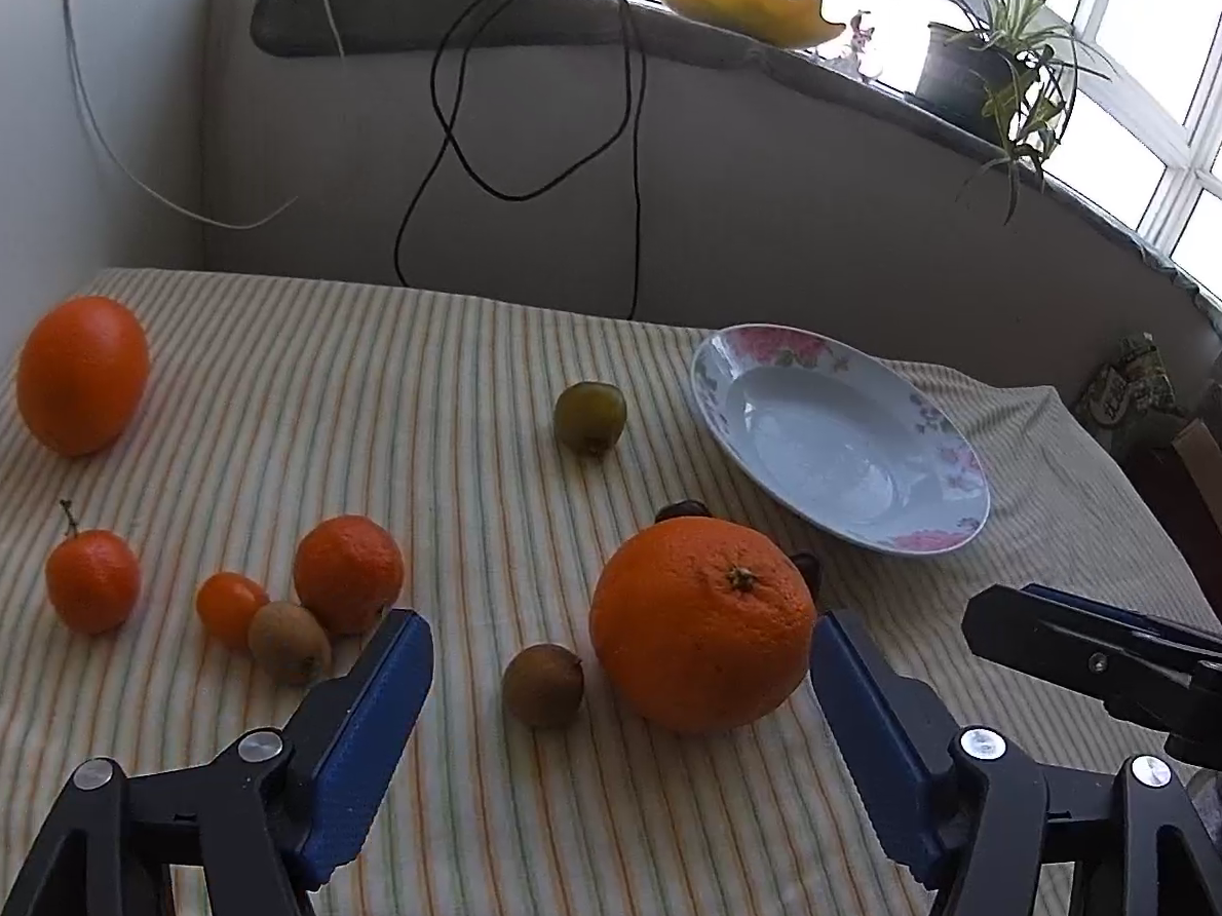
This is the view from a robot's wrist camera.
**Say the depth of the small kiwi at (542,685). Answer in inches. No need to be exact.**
~7 inches

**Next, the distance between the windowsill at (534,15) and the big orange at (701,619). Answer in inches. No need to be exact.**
~18 inches

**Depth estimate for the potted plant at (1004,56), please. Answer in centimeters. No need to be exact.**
~45 centimeters

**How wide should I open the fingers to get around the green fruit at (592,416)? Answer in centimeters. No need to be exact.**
~3 centimeters

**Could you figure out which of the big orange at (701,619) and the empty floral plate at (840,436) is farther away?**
the empty floral plate

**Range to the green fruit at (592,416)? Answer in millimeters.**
~279 millimeters

